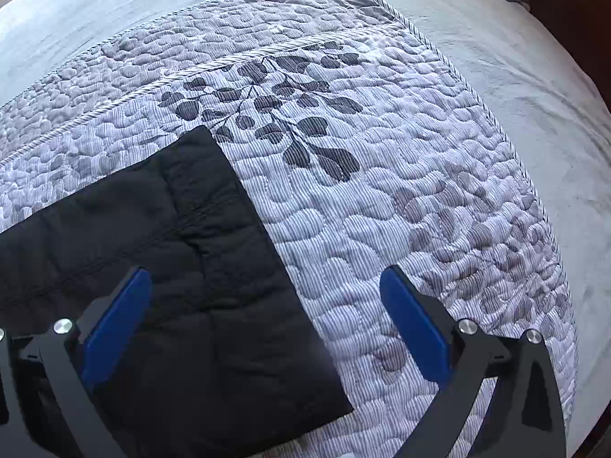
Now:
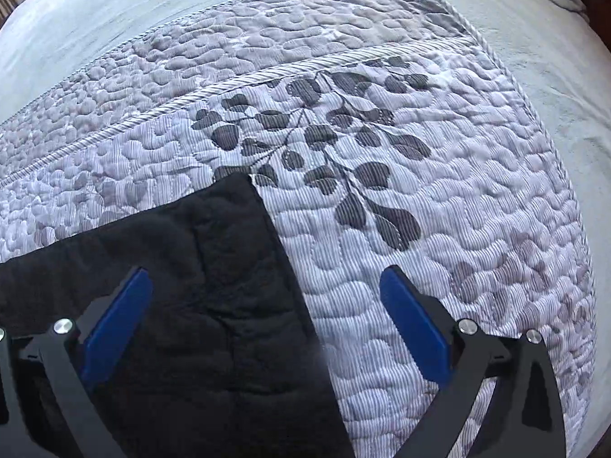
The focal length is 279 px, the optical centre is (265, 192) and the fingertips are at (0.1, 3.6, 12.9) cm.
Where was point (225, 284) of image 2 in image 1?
[193, 210]
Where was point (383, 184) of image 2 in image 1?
[322, 132]
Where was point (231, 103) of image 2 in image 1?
[191, 85]
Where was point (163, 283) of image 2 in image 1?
[136, 225]
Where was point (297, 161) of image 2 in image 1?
[249, 122]
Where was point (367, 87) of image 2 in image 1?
[306, 65]
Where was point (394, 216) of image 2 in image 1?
[334, 154]
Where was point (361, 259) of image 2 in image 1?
[310, 190]
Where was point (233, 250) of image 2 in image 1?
[199, 181]
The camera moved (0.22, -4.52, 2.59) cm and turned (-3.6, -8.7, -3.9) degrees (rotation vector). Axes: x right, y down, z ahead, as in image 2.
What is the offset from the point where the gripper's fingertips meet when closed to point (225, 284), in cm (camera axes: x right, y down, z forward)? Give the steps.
In image 1: (193, 210)
Lens distortion: small
Corrected for the turn = (193, 210) rotated by (3.6, 8.7, 3.9) degrees = (236, 189)
Parallax in y = 189 - 284 = -95 px
Pixels from centre = 189 - 192 = -3 px
Depth = (focal length * move down - pixels from centre * move ahead) / parallax = (279 * (-4.52) - (-3) * 2.59) / (-95) = (-1261.08 - (-7.77)) / (-95) = -1253.31 / (-95) = 13.2 cm
Right of the camera ~ -2.0 cm
Down from the camera ~ 4.6 cm
From the fingertips = (right, down, depth) - fingertips = (-2.0, 4.6, 13.2) - (0.1, 3.6, 12.9) = (-2.1, 1.0, 0.3) cm
Is that point where the fingertips would close? maybe
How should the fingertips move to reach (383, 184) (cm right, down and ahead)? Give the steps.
In image 1: (322, 132)
Lens distortion: small
Corrected for the turn = (322, 132) rotated by (3.6, 8.7, 3.9) degrees = (374, 116)
Parallax in y = 116 - 184 = -68 px
Pixels from centre = 116 - 192 = -76 px
Depth = (focal length * move down - pixels from centre * move ahead) / parallax = (279 * (-4.52) - (-76) * 2.59) / (-68) = (-1261.08 - (-196.84)) / (-68) = -1064.24 / (-68) = 15.7 cm
Right of the camera ~ 7.0 cm
Down from the camera ~ -0.5 cm
From the fingertips = (right, down, depth) - fingertips = (7.0, -0.5, 15.7) - (0.1, 3.6, 12.9) = (6.9, -4.1, 2.8) cm
Is that point where the fingertips would close? no
